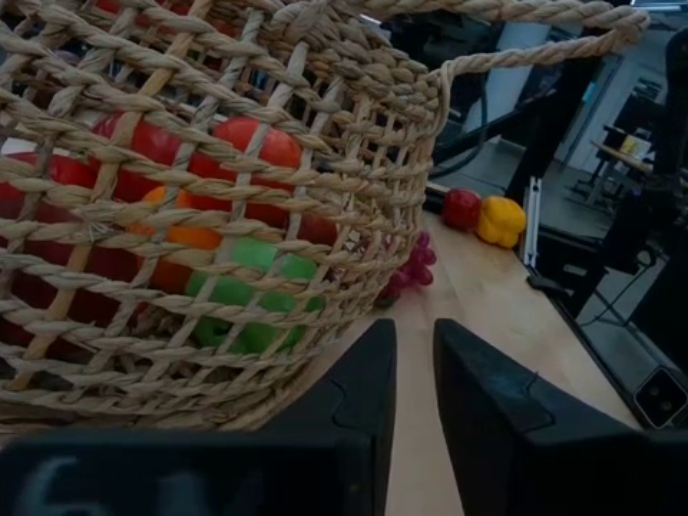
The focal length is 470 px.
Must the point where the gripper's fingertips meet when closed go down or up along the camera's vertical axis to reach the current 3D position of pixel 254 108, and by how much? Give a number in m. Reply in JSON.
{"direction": "up", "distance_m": 0.083}

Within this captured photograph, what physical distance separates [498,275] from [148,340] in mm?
469

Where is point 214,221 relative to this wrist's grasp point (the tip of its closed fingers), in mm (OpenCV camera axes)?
(-72, -35, 89)

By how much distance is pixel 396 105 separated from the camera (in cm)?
25.7

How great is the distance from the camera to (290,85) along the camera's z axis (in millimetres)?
207

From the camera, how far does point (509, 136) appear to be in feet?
2.609

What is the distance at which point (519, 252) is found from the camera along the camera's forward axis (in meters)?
0.691

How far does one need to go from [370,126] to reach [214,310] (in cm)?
12.1

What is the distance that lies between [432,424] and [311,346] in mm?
110

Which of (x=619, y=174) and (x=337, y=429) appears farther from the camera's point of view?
(x=619, y=174)

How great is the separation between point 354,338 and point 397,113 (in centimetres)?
18.6

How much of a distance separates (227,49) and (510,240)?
59.7cm

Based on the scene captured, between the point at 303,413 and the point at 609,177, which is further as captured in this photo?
the point at 609,177

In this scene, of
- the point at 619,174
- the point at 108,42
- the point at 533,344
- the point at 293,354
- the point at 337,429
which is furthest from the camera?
the point at 619,174

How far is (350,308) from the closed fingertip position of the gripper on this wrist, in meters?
0.170

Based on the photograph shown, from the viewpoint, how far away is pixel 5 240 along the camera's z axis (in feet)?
0.623

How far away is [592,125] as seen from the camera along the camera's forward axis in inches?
181.81

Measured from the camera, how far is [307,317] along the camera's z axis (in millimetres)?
246

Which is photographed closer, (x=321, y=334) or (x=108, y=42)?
(x=108, y=42)

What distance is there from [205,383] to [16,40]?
16.3 cm

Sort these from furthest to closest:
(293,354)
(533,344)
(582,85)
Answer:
1. (582,85)
2. (533,344)
3. (293,354)

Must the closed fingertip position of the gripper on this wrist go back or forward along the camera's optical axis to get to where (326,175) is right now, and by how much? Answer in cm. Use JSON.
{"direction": "forward", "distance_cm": 11.3}

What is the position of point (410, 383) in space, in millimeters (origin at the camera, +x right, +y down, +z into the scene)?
(50, 94, 345)

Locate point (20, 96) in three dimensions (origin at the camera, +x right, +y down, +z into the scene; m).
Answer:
(-0.122, -0.061, 0.184)

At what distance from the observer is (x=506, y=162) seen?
0.827m

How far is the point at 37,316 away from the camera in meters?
0.192

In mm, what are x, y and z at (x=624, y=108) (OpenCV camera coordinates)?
(2777, -1487, 4390)
